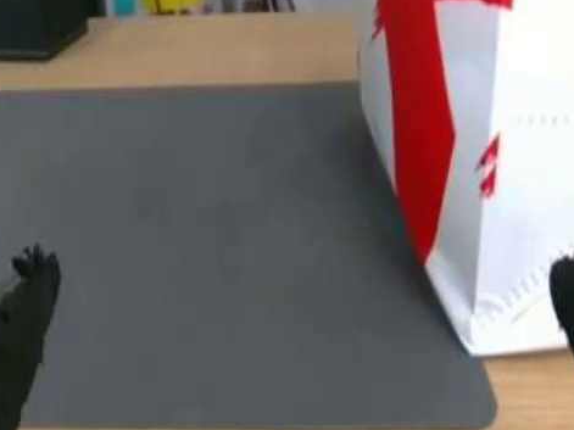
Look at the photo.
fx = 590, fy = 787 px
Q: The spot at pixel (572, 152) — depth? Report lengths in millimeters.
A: 278 mm.
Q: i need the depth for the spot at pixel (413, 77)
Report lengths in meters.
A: 0.310 m.
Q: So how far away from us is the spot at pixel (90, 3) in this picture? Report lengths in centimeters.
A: 100.9 cm.
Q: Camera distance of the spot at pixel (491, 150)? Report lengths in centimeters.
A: 27.9 cm.
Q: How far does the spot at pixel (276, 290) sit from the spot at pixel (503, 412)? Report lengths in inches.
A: 5.5 in.
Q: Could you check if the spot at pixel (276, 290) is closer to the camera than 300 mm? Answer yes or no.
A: No.
